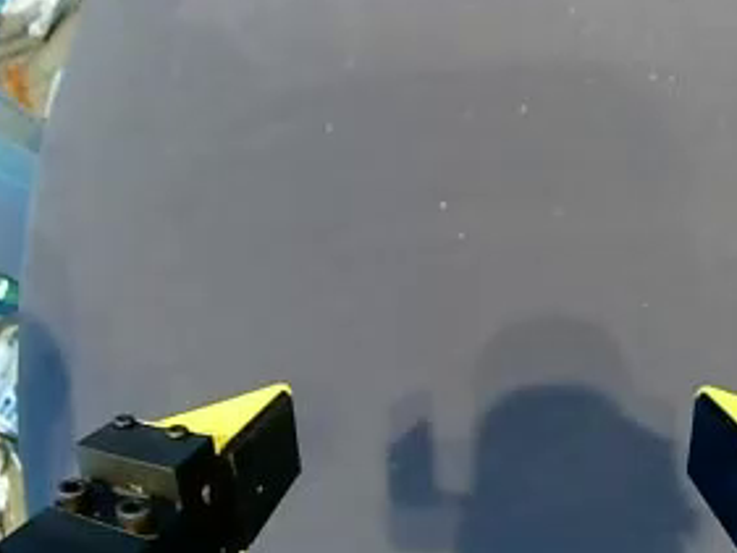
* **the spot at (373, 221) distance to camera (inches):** 11
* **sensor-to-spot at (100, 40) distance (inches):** 15
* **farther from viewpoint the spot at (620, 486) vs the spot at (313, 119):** spot at (313, 119)
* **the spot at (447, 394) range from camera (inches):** 10
